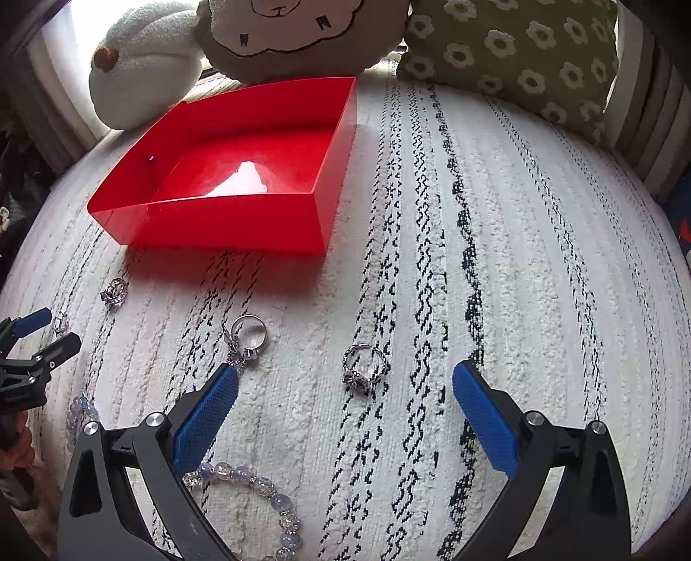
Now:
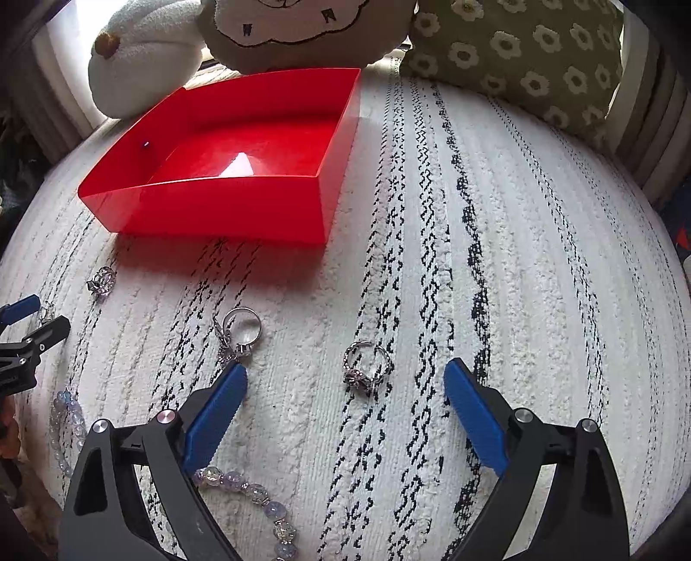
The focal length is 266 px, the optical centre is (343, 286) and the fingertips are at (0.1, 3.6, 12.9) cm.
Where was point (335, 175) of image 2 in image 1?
[333, 186]
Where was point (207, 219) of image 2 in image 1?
[213, 232]
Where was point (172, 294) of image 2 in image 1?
[183, 303]
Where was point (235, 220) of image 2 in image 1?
[238, 233]
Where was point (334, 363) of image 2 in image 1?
[334, 365]
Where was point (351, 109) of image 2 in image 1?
[347, 117]
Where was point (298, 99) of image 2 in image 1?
[295, 110]
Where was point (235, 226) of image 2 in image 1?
[239, 238]
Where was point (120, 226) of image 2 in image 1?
[129, 239]
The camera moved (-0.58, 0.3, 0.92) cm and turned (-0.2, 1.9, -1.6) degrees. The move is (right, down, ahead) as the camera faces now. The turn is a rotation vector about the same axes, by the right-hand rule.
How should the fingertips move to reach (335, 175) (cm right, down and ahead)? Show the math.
Same point in image 1: (333, 186)
Lens distortion: too large to triangulate
Depth by eye ≈ 14.4 cm
Right of the camera ≈ -0.5 cm
Down from the camera ≈ -6.4 cm
From the fingertips = (right, down, depth) - fingertips = (-0.5, -6.4, 14.4) - (0.1, 3.6, 12.9) = (-0.6, -10.0, 1.5) cm
If I closed now, would that point be between the fingertips? no
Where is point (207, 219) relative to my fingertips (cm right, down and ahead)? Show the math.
Same point in image 1: (213, 232)
Lens distortion: too large to triangulate
Depth by eye ≈ 13.7 cm
Right of the camera ≈ -7.9 cm
Down from the camera ≈ -4.0 cm
From the fingertips = (right, down, depth) - fingertips = (-7.9, -4.0, 13.7) - (0.1, 3.6, 12.9) = (-8.0, -7.6, 0.8) cm
If I closed now, would that point be between the fingertips? no
